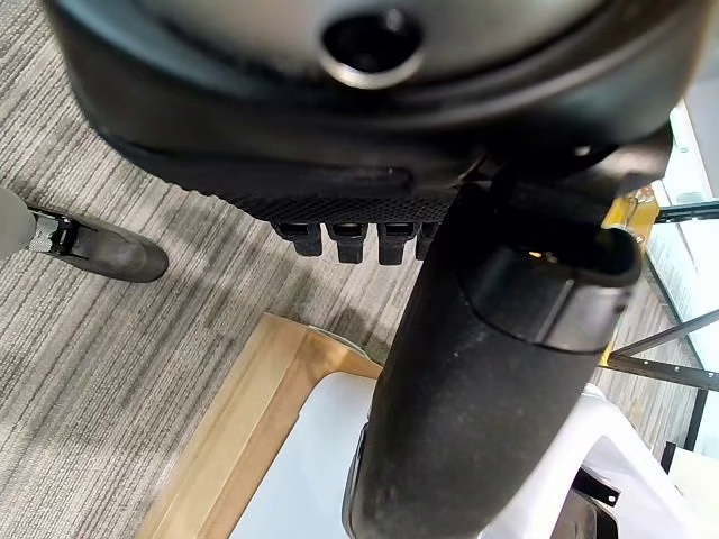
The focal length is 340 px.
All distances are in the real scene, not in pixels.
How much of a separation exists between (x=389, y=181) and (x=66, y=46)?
0.166ft

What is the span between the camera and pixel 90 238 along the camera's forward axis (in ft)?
1.308

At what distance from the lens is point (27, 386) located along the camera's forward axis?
403 mm

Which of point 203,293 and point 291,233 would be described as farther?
point 203,293

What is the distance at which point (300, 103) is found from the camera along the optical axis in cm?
4.8

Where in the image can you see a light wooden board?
(242, 427)

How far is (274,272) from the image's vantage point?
1.774 ft

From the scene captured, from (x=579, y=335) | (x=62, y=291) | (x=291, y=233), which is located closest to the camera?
(x=579, y=335)

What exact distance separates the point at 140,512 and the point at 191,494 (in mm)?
121

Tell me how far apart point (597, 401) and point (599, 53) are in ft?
0.730

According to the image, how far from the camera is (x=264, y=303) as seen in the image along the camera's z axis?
53.7 centimetres

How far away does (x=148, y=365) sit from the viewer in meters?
0.467

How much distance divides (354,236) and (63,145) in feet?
1.484

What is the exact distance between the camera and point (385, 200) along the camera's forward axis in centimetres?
8.9

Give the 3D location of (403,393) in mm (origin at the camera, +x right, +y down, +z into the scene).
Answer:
(6, 23, 73)

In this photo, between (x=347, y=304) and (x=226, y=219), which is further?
(x=347, y=304)

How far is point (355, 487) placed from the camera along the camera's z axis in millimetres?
93

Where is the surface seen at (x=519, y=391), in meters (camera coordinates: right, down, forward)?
(0.027, 0.020, 0.064)
